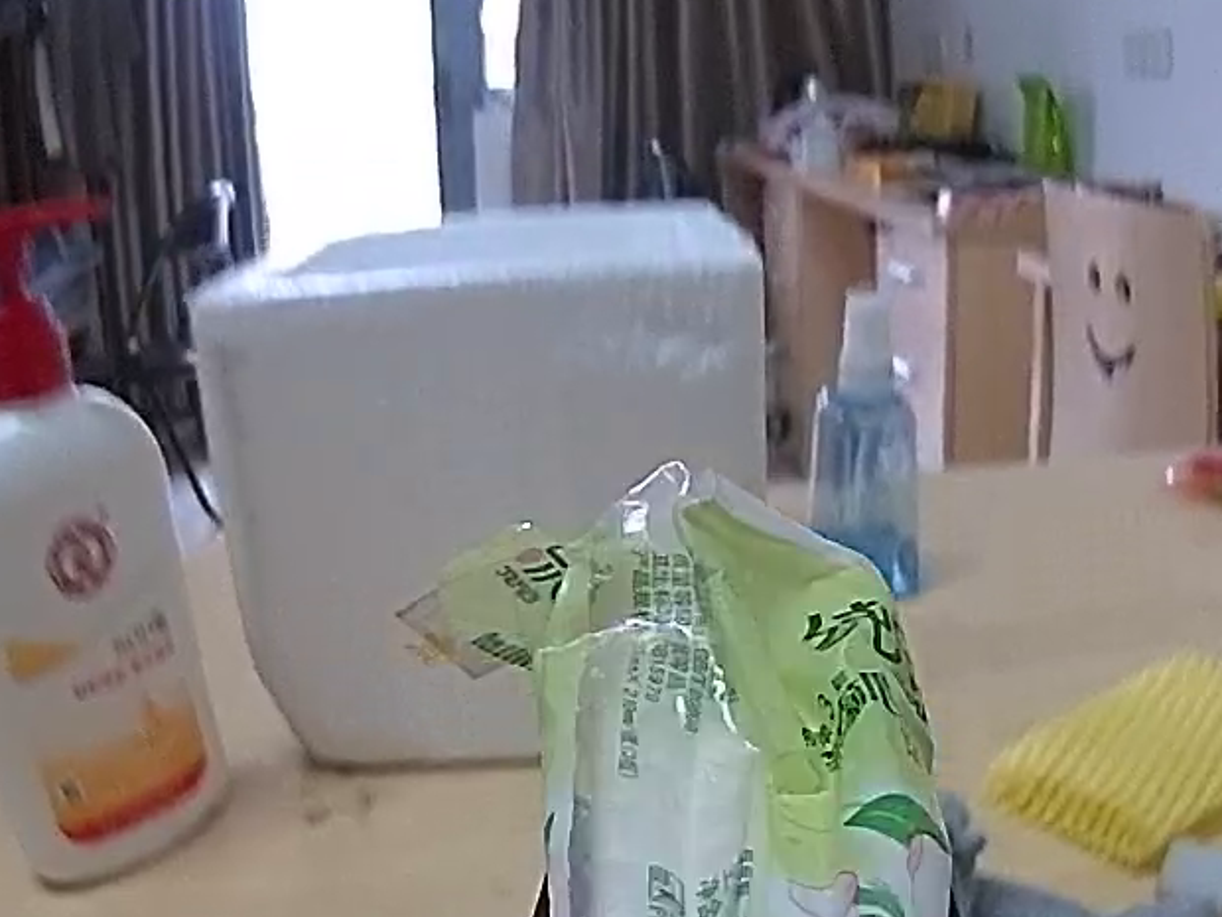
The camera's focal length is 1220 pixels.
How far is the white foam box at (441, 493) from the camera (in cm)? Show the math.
Actual size ≈ 16.6 cm
Edges: (224, 522), (764, 451)
Size in the image = √((764 − 224)² + (522 − 451)²) = 545 px
Distance from the camera = focal length × actual size / size in the image = 1220 × 16.6 / 545 = 37.2 cm
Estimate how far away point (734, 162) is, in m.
3.255
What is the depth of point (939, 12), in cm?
306.6
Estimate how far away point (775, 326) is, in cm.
293.4
